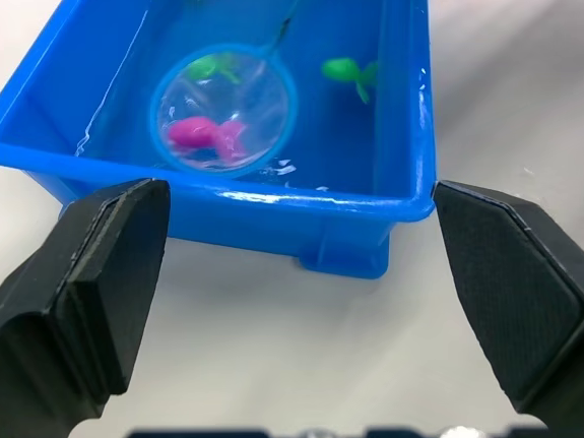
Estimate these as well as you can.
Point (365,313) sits 200 mm from the camera.
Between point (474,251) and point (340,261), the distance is 127 mm.
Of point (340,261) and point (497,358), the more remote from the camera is point (340,261).
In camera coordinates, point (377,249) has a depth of 194 mm.
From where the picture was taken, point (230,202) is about 156 mm away.
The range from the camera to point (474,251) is 81 mm.
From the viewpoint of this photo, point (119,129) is 224 mm away.
